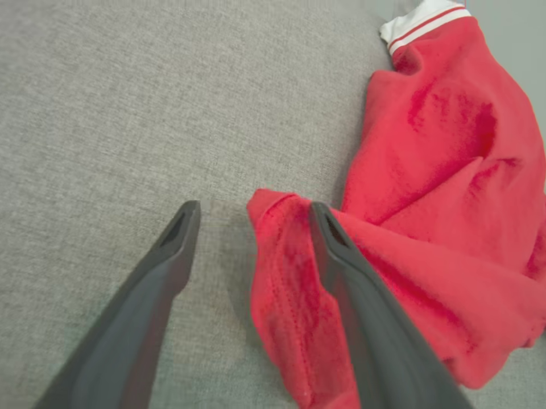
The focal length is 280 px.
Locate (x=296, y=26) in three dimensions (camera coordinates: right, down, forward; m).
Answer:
(0.018, -0.138, 0.211)

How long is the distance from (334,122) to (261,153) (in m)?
0.068

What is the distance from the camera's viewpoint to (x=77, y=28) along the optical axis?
12.8 centimetres

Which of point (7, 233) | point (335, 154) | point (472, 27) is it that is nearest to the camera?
point (7, 233)

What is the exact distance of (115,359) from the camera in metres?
0.054

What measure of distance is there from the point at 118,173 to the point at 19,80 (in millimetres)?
61

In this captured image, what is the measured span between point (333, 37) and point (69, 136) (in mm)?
213

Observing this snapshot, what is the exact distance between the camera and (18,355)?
0.295ft

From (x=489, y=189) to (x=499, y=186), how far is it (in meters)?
0.016

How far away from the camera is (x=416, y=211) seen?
6.94 inches

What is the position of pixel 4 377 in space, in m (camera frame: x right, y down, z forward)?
(-0.095, 0.062, 0.087)

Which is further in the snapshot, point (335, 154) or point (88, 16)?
point (335, 154)

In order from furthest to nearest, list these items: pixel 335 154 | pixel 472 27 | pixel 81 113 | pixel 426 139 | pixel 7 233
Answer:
pixel 472 27, pixel 426 139, pixel 335 154, pixel 81 113, pixel 7 233

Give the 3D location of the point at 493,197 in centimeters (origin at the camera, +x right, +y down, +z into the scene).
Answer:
(16.2, -0.5, 21.5)

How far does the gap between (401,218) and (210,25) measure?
0.559 ft

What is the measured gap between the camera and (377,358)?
0.063 meters

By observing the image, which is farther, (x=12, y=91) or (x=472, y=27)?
(x=472, y=27)

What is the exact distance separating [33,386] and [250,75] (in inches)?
7.30

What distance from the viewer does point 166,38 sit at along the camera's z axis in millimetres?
151

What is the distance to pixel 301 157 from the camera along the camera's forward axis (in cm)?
17.3

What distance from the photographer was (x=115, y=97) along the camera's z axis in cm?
12.8

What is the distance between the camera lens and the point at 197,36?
162 mm

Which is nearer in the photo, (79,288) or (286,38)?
(79,288)
